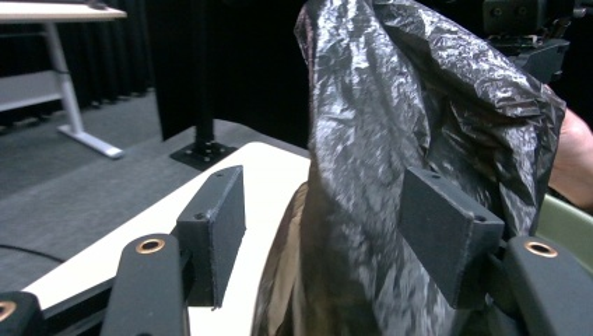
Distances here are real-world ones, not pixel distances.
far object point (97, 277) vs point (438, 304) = point (97, 277)
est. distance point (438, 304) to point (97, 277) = 37.7 centimetres
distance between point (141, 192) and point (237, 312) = 131.6 centimetres
